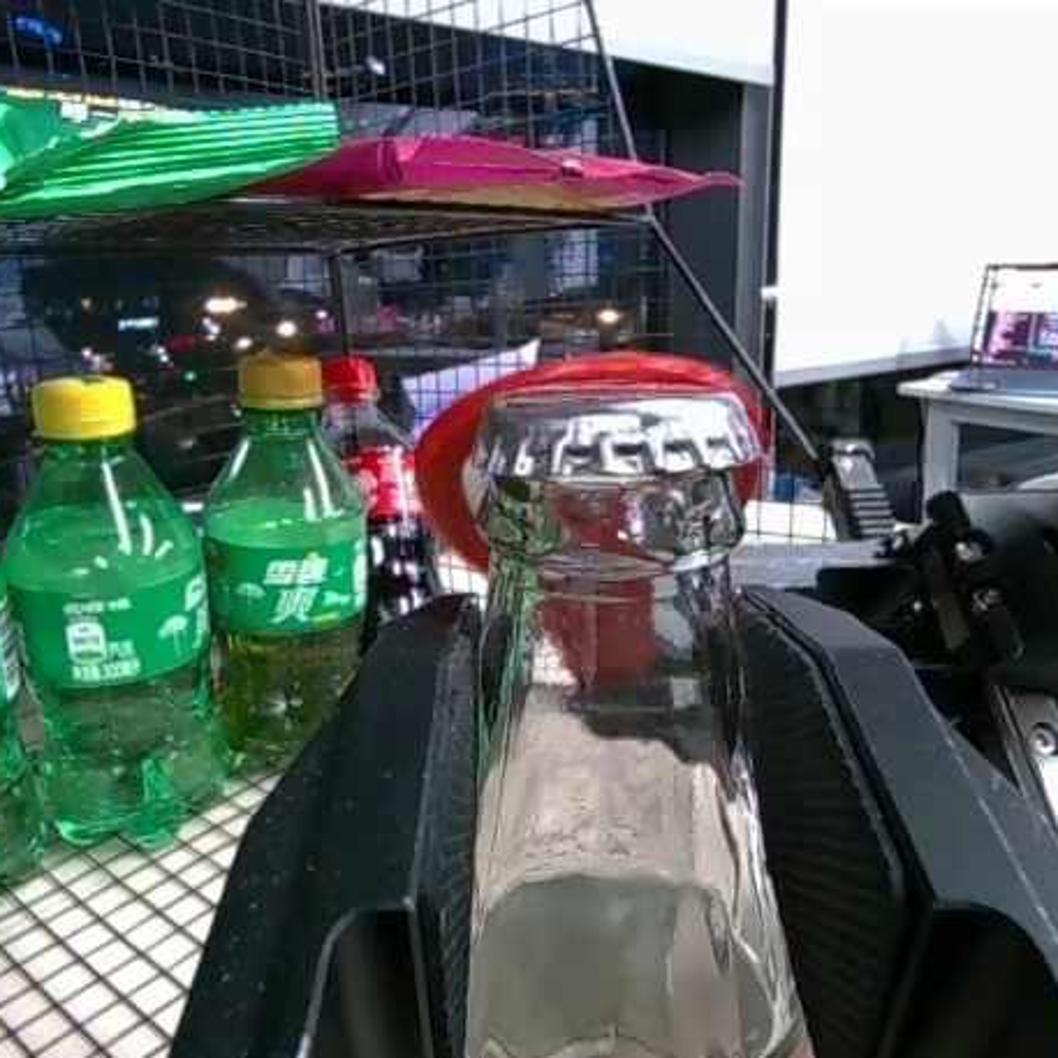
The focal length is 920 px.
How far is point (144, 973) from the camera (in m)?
0.259
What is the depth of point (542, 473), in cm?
8.4
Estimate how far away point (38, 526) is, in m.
0.292
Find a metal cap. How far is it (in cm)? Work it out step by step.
Position in the image: (584, 434)
Opposite edges: (478, 435), (755, 435)
Size in pixels = 755 − 478 = 277 px
Actual size ≈ 2.7 cm
Distance = focal length × actual size ÷ size in pixels = 920 × 2.7 ÷ 277 = 9.0 cm
